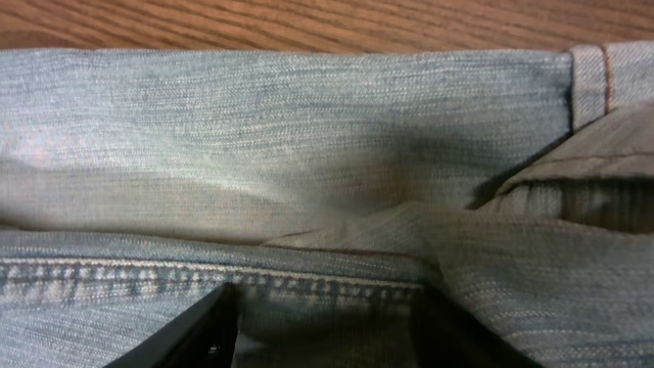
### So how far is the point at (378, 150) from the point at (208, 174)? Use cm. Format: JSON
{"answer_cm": 5.6}

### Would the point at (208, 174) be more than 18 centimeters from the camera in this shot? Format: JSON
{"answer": false}

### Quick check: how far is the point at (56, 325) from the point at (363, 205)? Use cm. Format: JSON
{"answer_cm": 10.1}

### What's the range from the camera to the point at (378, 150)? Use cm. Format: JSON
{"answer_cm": 10.1}

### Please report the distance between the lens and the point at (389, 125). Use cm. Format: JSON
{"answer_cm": 10.0}

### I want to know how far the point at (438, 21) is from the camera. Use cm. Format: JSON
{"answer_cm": 10.8}

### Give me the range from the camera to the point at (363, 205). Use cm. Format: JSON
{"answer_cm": 10.3}

